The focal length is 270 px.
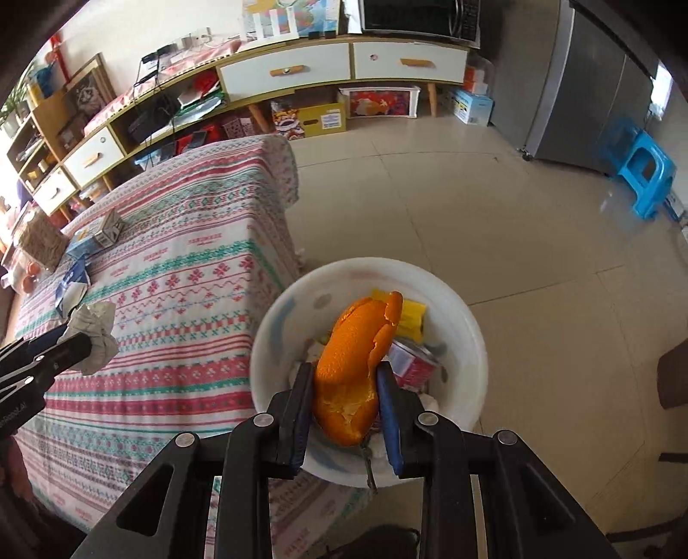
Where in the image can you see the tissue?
(96, 336)

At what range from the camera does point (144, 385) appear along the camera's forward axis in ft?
0.594

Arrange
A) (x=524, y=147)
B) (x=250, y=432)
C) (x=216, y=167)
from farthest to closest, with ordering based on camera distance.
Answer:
(x=524, y=147) > (x=216, y=167) > (x=250, y=432)

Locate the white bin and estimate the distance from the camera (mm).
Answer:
[468, 336], 202 mm

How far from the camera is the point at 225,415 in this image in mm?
176

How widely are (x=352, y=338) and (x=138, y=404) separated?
21.4 centimetres

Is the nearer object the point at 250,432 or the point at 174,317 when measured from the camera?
the point at 250,432

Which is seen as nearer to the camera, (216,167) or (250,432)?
(250,432)

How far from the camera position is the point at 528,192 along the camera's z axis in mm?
718

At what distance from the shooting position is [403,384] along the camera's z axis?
0.215m

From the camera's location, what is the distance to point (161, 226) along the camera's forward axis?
27.2cm

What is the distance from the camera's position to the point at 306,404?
0.095 m

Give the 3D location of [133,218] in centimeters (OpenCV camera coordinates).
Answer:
(-32.4, -12.8, 29.3)

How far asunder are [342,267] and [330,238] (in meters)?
0.440

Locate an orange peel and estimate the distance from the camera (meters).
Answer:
(352, 366), 0.111 meters

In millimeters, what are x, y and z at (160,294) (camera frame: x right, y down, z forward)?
(-190, -8, 224)

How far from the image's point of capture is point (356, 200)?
709 millimetres

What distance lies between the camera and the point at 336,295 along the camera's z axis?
0.260 m

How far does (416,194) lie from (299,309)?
2.040ft

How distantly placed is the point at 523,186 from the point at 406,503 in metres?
1.013
